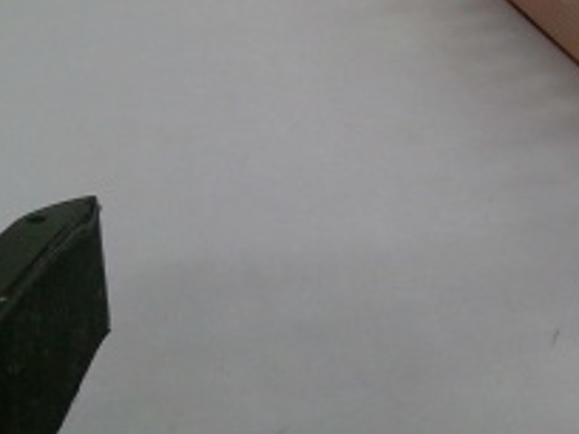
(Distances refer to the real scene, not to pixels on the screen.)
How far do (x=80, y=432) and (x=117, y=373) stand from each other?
0.052 feet

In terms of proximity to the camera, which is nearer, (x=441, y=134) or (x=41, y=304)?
(x=41, y=304)

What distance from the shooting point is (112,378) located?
0.145 metres

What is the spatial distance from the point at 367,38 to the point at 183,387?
167mm

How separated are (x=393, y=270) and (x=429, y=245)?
15mm

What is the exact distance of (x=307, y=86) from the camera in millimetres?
229

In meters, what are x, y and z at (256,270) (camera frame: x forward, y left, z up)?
(0.167, 0.009, -0.015)

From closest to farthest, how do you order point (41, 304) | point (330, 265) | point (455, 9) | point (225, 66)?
point (41, 304)
point (330, 265)
point (225, 66)
point (455, 9)

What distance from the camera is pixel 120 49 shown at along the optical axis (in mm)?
250

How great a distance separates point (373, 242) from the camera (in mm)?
174

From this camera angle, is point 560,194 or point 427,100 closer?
point 560,194

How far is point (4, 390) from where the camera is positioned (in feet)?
0.224

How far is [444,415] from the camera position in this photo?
13.7 centimetres

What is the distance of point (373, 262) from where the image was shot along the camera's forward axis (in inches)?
6.64

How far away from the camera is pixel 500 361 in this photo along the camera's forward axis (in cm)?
14.6

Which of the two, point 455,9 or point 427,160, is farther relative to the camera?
point 455,9

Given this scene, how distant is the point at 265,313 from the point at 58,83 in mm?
136

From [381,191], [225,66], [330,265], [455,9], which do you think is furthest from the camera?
[455,9]

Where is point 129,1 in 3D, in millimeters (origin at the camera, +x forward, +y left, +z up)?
(280, 73, 99)

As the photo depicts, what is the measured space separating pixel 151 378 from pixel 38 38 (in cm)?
17.7

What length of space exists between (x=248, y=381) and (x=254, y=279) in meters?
0.031

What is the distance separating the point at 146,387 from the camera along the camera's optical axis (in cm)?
14.3

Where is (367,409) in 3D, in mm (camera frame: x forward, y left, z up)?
(138, -18, -44)
